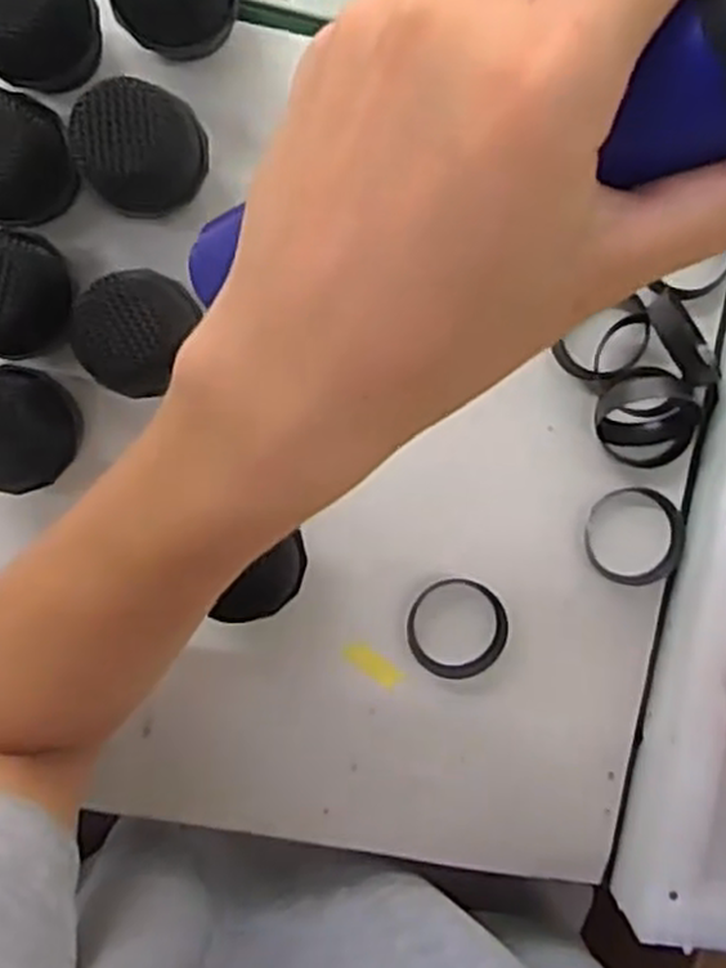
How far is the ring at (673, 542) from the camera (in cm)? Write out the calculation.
Edges: (583, 536), (685, 536)
Physical size ≈ 4.6 cm
Size in pixels = 685 - 583 = 102 px
Focal length ≈ 910 px
Depth = focal length × physical size / size in pixels = 910 × 4.6 / 102 = 41.0 cm
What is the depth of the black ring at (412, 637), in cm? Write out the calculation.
Edges: (405, 629), (509, 629)
Physical size ≈ 4.6 cm
Size in pixels = 509 - 405 = 104 px
Depth = focal length × physical size / size in pixels = 910 × 4.6 / 104 = 40.2 cm
